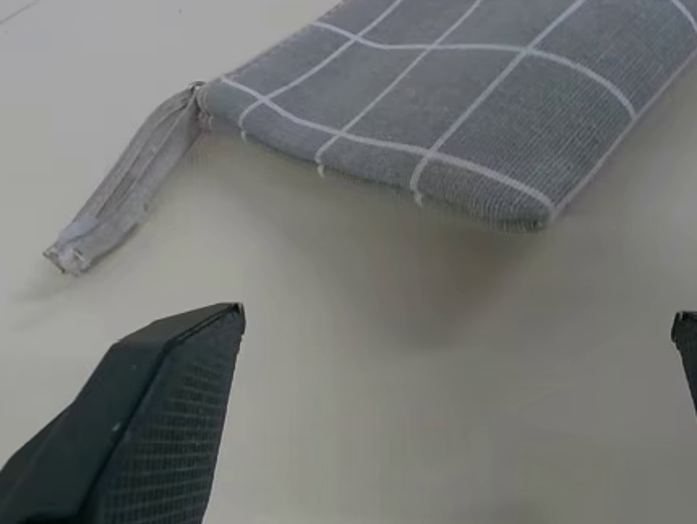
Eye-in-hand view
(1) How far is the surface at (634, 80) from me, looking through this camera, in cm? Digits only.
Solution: 14.1
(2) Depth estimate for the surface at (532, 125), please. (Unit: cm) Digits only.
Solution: 13.4
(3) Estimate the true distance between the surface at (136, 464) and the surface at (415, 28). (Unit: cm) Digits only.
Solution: 16.0
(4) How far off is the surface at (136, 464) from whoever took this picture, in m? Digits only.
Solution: 0.064
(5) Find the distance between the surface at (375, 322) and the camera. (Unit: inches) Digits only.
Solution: 5.9
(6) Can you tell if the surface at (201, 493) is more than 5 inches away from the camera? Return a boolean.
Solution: False
